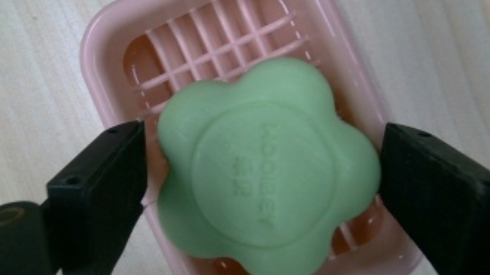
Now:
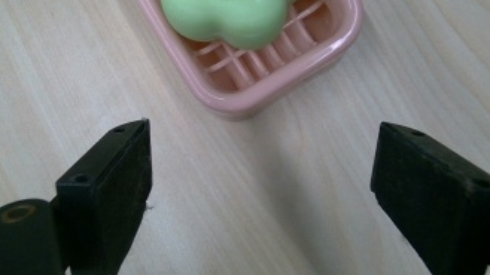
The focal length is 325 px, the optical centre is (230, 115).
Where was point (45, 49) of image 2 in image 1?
[11, 167]
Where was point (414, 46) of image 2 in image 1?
hidden
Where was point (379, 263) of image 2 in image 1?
out of view
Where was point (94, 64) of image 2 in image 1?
hidden
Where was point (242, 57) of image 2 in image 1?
hidden
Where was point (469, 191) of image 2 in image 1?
on the gripper
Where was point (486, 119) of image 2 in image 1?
out of view
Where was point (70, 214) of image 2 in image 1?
on the gripper
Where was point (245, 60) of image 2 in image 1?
hidden
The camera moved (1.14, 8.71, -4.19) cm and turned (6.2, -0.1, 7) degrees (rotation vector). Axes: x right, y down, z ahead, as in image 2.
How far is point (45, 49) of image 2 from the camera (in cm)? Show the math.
In image 1: (11, 167)
Lens distortion: small
With the camera's turn undone = (11, 167) rotated by (-6.2, 0.1, -7) degrees = (16, 231)
Parallax in y = 231 − 49 = 182 px
Pixels from centre = 231 − 115 = 116 px
Depth = (focal length × move down − pixels from centre × move ahead) / parallax = (325 × 8.71 − 116 × (-4.19)) / 182 = (2830.75 − (-486.04)) / 182 = 3316.79 / 182 = 18.2 cm
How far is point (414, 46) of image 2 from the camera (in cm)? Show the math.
In image 1: hidden, so can't triangulate
Depth by eye ≈ 16.9 cm
